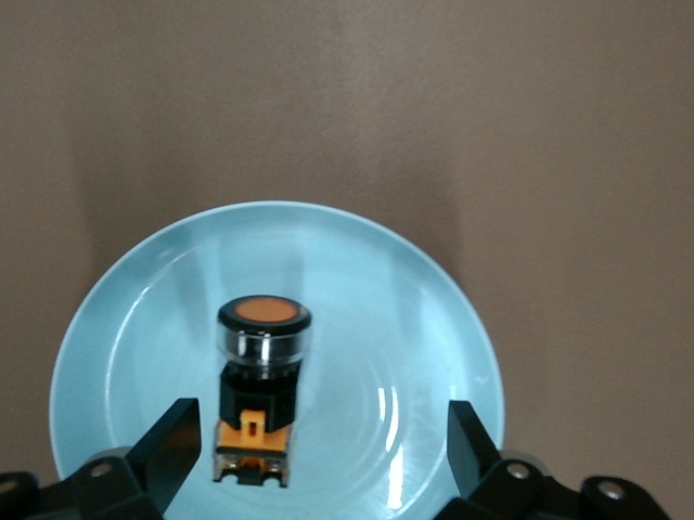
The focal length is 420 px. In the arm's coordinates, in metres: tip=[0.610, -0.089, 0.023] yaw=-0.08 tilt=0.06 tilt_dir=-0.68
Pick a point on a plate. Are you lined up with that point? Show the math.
Plate: at (412, 325)
Going straight down, the gripper lands at: (324, 395)
Error right in the image ≈ 0.040 m
Error up in the image ≈ 0.032 m
Image right, in the arm's axes = (cos(yaw), sin(yaw)) = (cos(-0.08), sin(-0.08)) = (0.997, -0.080)
Image up, in the arm's axes = (-sin(yaw), cos(yaw)) = (0.080, 0.997)
Move = error right × image right + error up × image up = 0.040 × (0.997, -0.080) + 0.032 × (0.080, 0.997) = (0.042, 0.029) m
Goal = tip + move = (0.610, -0.089) + (0.042, 0.029) = (0.652, -0.060) m
Length of the move = √(0.042² + 0.029²) = 0.051 m
Lined up (within 0.02 m)? 0.051 ≥ 0.02, so no
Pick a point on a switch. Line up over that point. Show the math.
Switch: at (260, 379)
Going straight down, the gripper lands at: (324, 395)
Error right in the image ≈ -0.022 m
Error up in the image ≈ 0.022 m
Image right, in the arm's axes = (cos(yaw), sin(yaw)) = (cos(-0.08), sin(-0.08)) = (0.997, -0.080)
Image up, in the arm's axes = (-sin(yaw), cos(yaw)) = (0.080, 0.997)
Move = error right × image right + error up × image up = -0.022 × (0.997, -0.080) + 0.022 × (0.080, 0.997) = (-0.020, 0.024) m
Goal = tip + move = (0.610, -0.089) + (-0.020, 0.024) = (0.590, -0.065) m
Length of the move = √((-0.020)² + 0.024²) = 0.031 m
Lined up already (within 0.02 m)? 0.031 ≥ 0.02, so no
